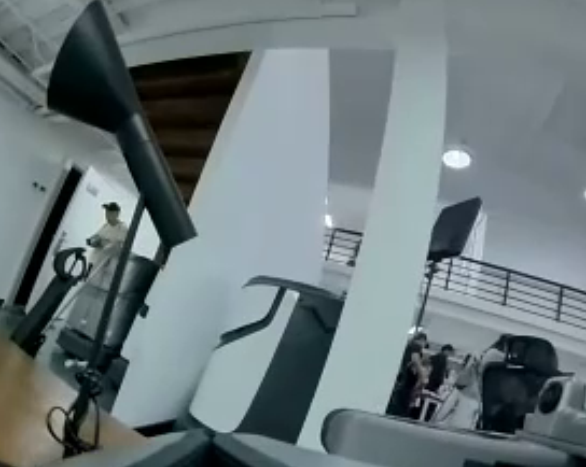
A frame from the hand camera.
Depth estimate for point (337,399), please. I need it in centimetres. Maybe 90.7 centimetres.
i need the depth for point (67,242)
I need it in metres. Estimated at 3.484 metres.
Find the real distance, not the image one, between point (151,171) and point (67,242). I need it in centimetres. I'd say 411.7 centimetres.
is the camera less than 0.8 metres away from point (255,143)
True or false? false
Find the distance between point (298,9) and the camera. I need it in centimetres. Somewhere near 162.2 centimetres.
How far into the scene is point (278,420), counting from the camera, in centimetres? About 127.6 centimetres from the camera.
